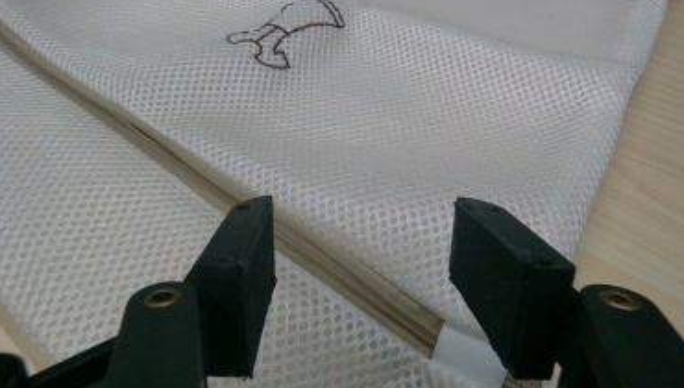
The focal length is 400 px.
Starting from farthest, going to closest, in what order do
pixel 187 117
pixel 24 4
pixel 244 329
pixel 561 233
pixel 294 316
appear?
pixel 24 4
pixel 187 117
pixel 561 233
pixel 294 316
pixel 244 329

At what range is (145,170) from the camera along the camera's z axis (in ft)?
0.584

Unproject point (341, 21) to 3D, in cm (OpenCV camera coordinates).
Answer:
(-0.1, -10.8, 25.4)

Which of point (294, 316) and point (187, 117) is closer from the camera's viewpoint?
point (294, 316)

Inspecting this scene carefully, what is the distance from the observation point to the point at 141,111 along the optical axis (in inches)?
7.62

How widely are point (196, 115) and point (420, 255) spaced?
12.7cm

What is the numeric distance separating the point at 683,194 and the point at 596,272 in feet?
0.248

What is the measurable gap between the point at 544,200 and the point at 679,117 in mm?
131

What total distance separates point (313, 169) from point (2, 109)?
16.1cm

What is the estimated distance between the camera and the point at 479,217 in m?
0.091

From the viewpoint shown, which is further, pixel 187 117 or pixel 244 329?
pixel 187 117

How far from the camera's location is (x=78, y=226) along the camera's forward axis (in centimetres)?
15.9

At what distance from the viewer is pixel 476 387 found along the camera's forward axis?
0.372ft

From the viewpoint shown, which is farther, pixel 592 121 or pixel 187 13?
pixel 187 13

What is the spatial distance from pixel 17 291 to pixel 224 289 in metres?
0.125

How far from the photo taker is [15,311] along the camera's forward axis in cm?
14.0

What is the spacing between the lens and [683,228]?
0.624 feet

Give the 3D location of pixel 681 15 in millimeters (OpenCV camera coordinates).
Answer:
(256, -135, 313)

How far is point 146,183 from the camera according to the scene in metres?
0.174

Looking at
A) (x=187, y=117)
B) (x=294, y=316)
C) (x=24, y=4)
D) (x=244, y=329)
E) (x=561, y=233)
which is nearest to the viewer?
(x=244, y=329)

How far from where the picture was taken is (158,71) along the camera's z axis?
8.13 inches

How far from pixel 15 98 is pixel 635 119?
1.118ft

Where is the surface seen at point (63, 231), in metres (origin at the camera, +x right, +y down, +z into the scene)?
(-0.112, 0.015, 0.157)
